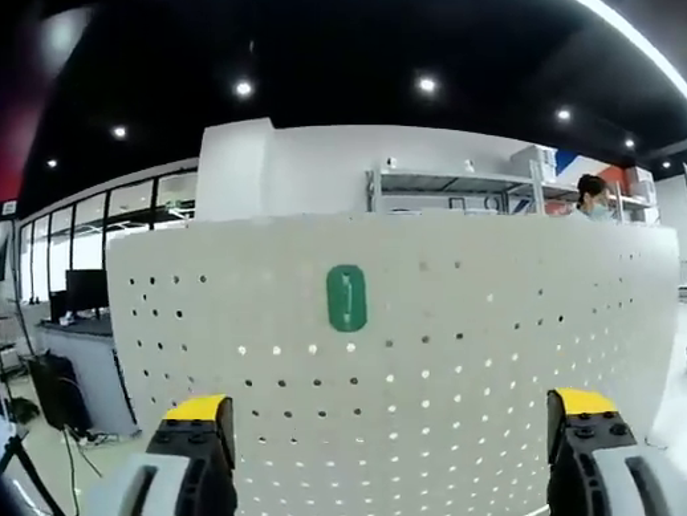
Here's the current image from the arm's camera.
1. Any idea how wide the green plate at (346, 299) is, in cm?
Maybe 2.6 centimeters.
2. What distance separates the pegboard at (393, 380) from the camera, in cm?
Somewhere near 18.8 centimeters.
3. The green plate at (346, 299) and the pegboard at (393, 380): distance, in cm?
About 6.7 centimeters apart.
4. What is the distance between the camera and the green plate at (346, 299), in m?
About 0.183 meters from the camera.
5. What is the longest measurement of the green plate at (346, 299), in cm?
It measures roughly 4.5 centimeters.
